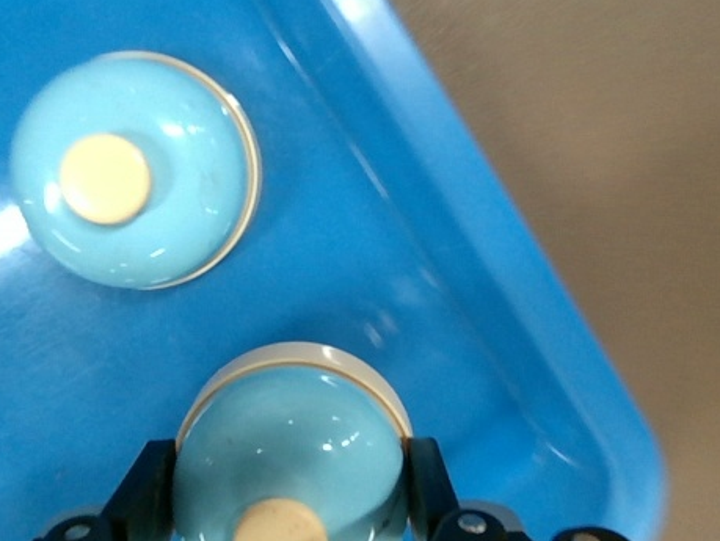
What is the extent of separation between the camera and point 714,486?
0.210 metres

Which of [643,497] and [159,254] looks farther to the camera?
[643,497]

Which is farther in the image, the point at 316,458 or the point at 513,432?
the point at 513,432

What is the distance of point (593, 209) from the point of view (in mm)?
188

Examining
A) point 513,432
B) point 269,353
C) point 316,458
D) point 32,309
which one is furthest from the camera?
point 513,432

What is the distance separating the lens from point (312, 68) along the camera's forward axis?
0.166 m

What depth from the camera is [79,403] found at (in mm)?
182

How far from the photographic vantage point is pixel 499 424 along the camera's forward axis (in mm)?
195

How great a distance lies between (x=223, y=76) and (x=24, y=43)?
56 mm

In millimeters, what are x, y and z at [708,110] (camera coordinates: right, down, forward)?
(105, -49, 186)

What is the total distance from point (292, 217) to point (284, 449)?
0.071 metres

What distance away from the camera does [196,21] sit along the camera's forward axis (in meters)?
0.164

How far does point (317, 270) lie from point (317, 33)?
0.067 metres

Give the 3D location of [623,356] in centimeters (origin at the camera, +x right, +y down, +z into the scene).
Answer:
(8.4, 2.7, 19.8)

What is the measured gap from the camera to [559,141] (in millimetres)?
183

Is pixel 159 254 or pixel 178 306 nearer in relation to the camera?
pixel 159 254

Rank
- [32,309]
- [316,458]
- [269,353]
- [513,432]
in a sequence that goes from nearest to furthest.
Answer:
[316,458] → [269,353] → [32,309] → [513,432]

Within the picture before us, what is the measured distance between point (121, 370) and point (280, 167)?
7.8 cm

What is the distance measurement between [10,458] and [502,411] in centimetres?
15.3

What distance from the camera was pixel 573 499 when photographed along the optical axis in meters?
0.183

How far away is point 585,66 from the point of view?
0.180 meters

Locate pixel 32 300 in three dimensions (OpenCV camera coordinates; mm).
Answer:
(-97, 9, 174)

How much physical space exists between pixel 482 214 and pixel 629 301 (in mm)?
73
